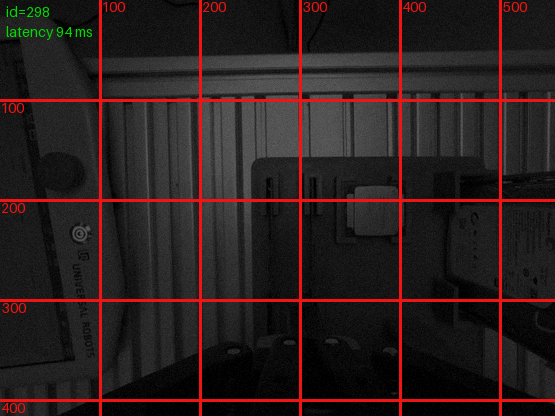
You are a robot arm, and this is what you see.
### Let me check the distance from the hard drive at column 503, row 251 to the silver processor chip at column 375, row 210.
approx. 9.7 centimetres

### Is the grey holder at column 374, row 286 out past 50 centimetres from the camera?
no

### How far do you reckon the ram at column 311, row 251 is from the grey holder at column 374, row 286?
approx. 6.5 centimetres

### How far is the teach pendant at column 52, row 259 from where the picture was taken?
approx. 27.7 centimetres

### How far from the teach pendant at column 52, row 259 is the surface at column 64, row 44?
approx. 17.1 centimetres

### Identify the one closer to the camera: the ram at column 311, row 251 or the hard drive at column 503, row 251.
the hard drive

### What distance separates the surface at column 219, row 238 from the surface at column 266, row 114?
approx. 12.1 centimetres

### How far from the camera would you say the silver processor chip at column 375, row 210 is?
approx. 28.9 centimetres

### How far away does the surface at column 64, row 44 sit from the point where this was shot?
approx. 26.3 centimetres

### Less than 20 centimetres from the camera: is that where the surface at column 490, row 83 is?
no

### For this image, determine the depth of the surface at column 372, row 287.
approx. 30.6 centimetres

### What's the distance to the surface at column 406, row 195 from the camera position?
approx. 29.2 centimetres

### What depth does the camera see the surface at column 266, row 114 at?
approx. 30.9 centimetres

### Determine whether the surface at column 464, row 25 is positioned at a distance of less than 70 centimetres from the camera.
no

